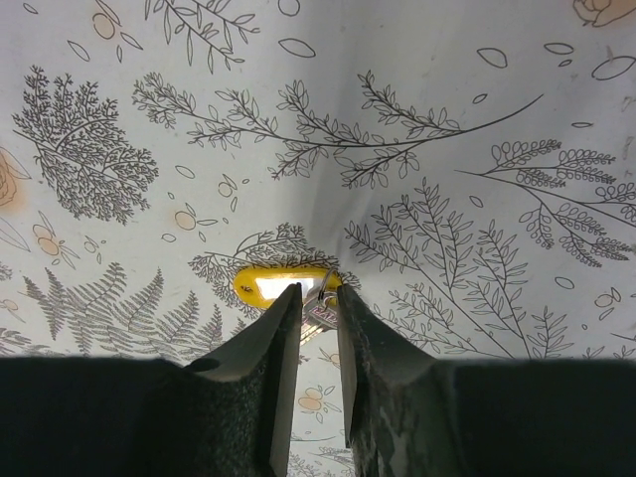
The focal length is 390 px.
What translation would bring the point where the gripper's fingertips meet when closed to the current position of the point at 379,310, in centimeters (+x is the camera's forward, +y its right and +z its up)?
(1.6, 2.5, -1.0)

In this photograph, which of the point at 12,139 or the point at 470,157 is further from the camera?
the point at 12,139

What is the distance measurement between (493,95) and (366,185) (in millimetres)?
47

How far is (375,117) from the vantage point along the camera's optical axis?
0.12 metres

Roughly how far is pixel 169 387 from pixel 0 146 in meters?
0.18

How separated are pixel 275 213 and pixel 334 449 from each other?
0.536 feet

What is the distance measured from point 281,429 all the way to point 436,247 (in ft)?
0.30

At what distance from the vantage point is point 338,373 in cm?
19.4

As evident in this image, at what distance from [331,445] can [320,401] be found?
43 millimetres

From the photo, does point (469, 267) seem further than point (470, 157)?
Yes

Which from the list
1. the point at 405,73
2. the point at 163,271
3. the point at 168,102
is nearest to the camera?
the point at 405,73

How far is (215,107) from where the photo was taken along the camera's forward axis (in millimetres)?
131

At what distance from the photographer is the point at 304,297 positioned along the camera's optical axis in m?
0.17

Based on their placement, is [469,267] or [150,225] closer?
[469,267]

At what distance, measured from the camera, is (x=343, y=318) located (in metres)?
0.12

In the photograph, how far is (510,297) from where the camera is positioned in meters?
0.15

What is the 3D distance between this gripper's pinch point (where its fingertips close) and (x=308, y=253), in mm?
17

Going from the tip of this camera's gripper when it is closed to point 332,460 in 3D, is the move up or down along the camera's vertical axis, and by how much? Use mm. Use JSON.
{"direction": "down", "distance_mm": 118}

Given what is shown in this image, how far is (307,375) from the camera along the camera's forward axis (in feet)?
0.65

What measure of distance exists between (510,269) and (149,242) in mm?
148

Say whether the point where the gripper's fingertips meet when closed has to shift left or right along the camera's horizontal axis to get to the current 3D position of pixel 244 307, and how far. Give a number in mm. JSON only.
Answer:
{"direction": "left", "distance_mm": 35}

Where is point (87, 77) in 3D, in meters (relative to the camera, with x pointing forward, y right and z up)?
(0.134, -0.081, 0.058)

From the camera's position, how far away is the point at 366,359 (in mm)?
78

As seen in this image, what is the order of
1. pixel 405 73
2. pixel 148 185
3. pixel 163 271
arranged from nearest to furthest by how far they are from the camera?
pixel 405 73 → pixel 148 185 → pixel 163 271

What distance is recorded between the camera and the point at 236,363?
75 mm

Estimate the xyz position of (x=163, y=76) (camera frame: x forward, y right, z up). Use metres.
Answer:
(0.128, -0.053, 0.056)

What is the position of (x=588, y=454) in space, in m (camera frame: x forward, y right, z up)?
(0.029, 0.020, -0.016)
